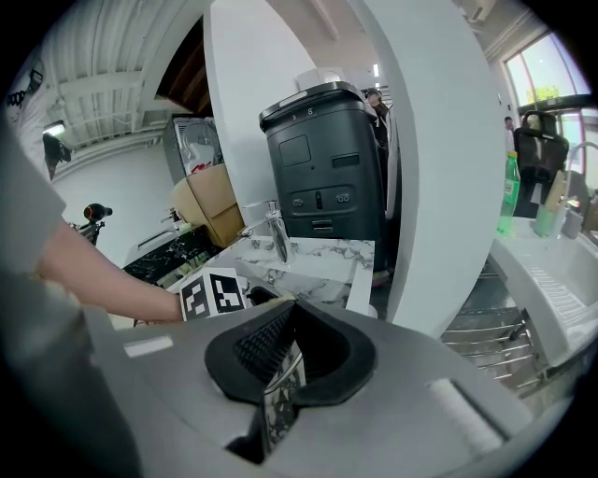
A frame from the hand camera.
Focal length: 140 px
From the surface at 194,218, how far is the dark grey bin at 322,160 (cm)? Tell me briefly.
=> Looks like 84.8 cm.
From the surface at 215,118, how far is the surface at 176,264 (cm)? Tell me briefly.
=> Looks like 87.8 cm.
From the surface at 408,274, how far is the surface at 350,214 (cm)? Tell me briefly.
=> Looks like 38.6 cm.
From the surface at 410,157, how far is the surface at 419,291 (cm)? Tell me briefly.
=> Looks like 35.3 cm.
